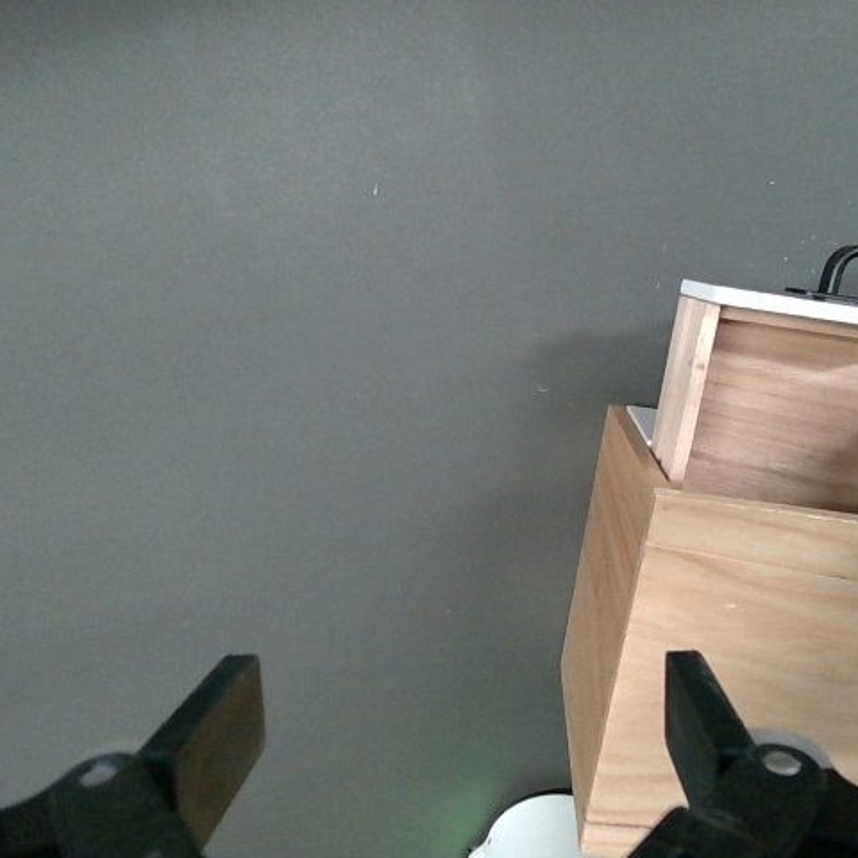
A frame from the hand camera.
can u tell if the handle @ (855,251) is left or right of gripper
Right.

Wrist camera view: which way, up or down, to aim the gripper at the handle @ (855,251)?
Up.

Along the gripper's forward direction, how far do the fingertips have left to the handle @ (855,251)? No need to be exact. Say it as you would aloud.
Ten inches.

